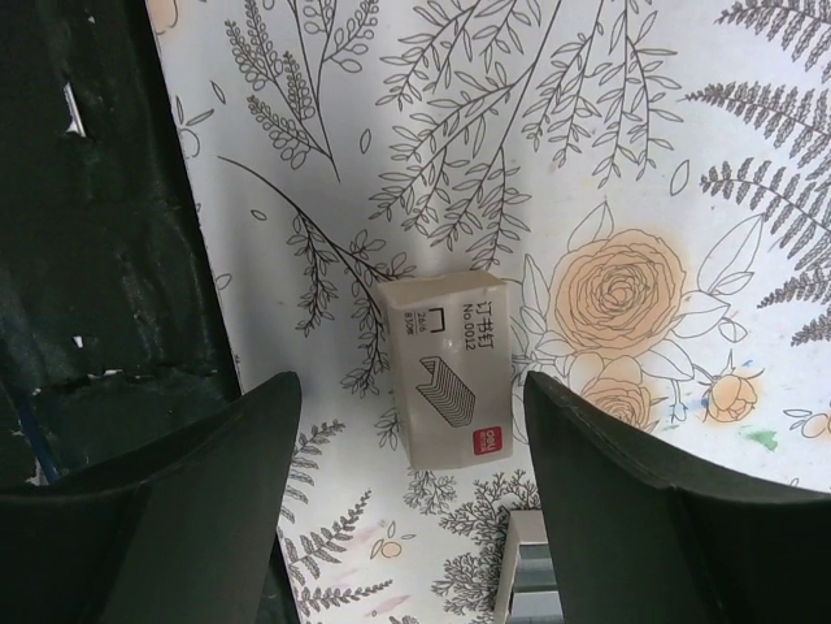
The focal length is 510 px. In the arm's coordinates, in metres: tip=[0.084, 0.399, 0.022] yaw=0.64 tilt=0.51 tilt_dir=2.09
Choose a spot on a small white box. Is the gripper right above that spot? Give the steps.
Small white box: at (446, 321)
Going straight down, the gripper lands at: (411, 383)
Gap right in the picture: about 0.009 m
Gap up in the picture: about 0.023 m
Picture right, in the arm's axes = (cos(yaw), sin(yaw)) = (cos(0.64), sin(0.64)) = (0.802, 0.597)
Picture up, in the arm's axes = (-sin(yaw), cos(yaw)) = (-0.597, 0.802)
Move = gap right * picture right + gap up * picture up = 0.009 * (0.802, 0.597) + 0.023 * (-0.597, 0.802) = (-0.007, 0.024) m
Target = tip + move = (0.084, 0.399) + (-0.007, 0.024) = (0.077, 0.423) m
Length of the move = sqrt((-0.007)^2 + 0.024^2) = 0.025 m
Lined up (within 0.02 m)? 0.025 >= 0.02, so no
